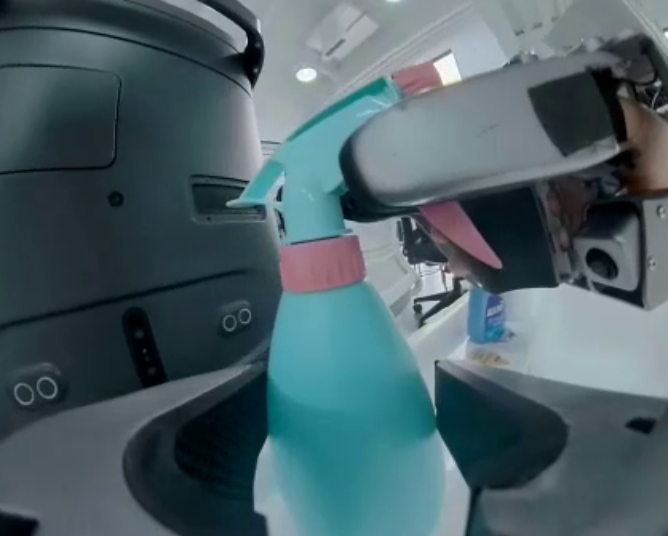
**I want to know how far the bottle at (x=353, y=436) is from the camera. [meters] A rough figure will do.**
roughly 0.07 m

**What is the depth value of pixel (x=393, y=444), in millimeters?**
roughly 70 mm

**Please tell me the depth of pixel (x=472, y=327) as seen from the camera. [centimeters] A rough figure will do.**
roughly 25 cm

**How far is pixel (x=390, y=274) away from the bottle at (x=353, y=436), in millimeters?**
roughly 714 mm

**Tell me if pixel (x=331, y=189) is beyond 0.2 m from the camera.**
no

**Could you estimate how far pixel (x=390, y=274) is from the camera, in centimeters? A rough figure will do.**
roughly 76 cm

